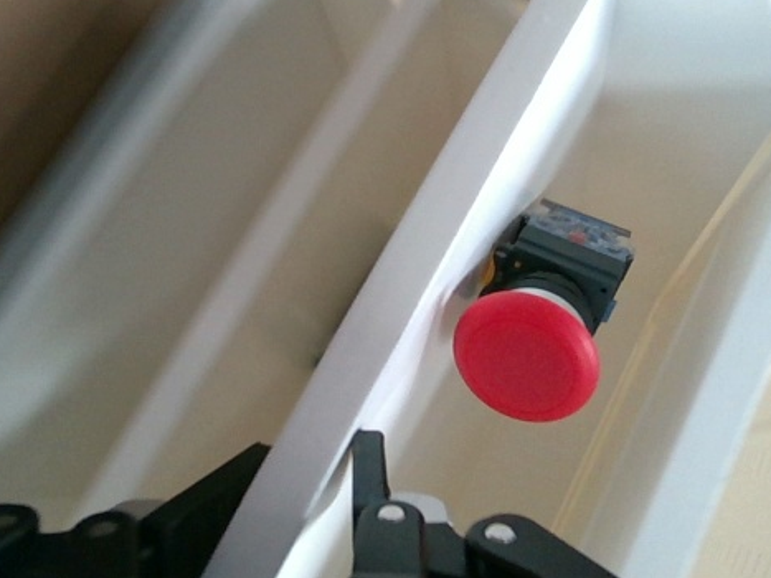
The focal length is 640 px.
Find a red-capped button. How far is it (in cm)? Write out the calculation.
Pixel: (524, 355)
Endpoints: (474, 303), (579, 408)
Span in pixels = √((579 - 474)² + (408 - 303)²) = 148 px
Actual span ≈ 4.1 cm
Depth = focal length · actual span / span in pixels = 640 · 4.1 / 148 = 17.7 cm
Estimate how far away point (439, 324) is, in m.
0.178
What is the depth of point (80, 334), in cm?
23.7
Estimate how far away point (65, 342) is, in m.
0.233
